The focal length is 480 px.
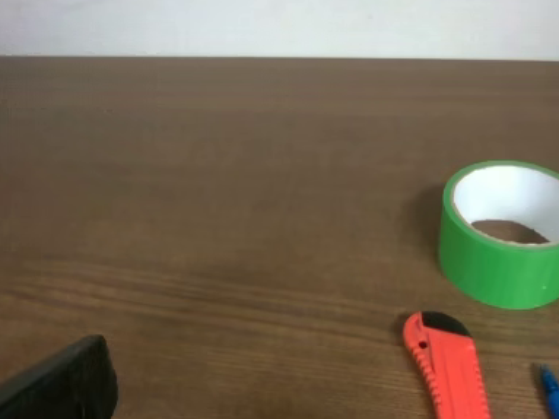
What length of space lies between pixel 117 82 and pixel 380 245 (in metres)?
0.440

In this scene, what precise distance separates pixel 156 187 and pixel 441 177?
24.6 centimetres

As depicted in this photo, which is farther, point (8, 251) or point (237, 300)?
point (8, 251)

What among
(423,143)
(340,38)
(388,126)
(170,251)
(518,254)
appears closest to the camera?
(518,254)

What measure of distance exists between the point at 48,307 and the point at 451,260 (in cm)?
26.7

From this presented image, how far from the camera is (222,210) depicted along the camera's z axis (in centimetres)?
39.3

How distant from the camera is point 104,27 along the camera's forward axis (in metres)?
0.675

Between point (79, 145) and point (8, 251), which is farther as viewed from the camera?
point (79, 145)

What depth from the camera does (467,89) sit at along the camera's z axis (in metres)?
0.497

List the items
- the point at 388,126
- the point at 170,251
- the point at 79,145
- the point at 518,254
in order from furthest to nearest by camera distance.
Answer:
the point at 79,145 → the point at 388,126 → the point at 170,251 → the point at 518,254

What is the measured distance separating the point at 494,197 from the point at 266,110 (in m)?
0.274

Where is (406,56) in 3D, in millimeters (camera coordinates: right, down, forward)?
(162, -195, 580)

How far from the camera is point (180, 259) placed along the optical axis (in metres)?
0.356

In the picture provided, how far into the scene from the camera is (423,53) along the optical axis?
22.48 inches

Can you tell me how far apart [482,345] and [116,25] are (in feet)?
2.043

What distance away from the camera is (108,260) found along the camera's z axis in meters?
0.366

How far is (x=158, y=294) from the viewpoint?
0.333 m

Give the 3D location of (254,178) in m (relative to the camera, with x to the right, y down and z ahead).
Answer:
(-0.020, -0.027, 0.422)

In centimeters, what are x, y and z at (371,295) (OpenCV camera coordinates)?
(6.0, 5.6, 30.4)

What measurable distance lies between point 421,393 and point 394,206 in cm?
15.5

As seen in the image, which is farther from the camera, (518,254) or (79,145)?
(79,145)

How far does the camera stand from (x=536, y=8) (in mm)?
499

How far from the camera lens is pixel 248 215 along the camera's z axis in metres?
0.383
